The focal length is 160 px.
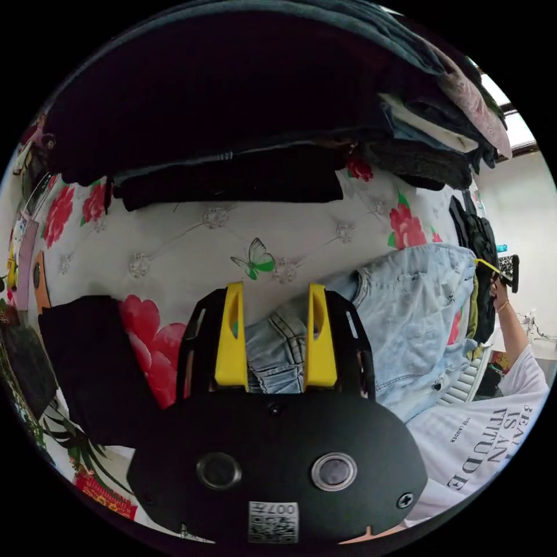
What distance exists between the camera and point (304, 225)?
0.668ft

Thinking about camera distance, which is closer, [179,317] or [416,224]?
[179,317]

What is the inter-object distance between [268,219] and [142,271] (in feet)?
0.544

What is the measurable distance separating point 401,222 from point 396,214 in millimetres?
18

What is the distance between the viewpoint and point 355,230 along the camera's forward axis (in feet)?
0.738

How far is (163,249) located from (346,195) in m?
0.268

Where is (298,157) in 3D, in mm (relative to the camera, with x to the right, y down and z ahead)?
(21, -160, 170)

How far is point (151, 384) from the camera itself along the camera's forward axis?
146 mm

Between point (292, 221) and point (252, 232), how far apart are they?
0.053m

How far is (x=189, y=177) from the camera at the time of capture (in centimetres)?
14.1

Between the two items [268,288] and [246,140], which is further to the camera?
[268,288]

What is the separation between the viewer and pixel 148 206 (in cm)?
15.2

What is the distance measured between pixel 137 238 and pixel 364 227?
320 mm

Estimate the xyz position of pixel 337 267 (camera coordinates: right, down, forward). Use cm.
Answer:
(7.6, -2.2, 21.4)

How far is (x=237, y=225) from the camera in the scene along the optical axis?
18.2 cm

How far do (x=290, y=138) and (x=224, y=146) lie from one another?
0.203 feet

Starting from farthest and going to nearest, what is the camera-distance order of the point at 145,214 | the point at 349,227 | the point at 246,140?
the point at 349,227, the point at 145,214, the point at 246,140

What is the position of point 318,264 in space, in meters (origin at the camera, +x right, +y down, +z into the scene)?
(0.048, -0.025, 0.206)

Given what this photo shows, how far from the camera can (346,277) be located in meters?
0.213

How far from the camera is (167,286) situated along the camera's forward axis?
158mm

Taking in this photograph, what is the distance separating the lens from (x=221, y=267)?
175mm

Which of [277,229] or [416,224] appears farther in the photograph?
[416,224]

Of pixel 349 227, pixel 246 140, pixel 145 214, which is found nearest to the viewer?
pixel 246 140
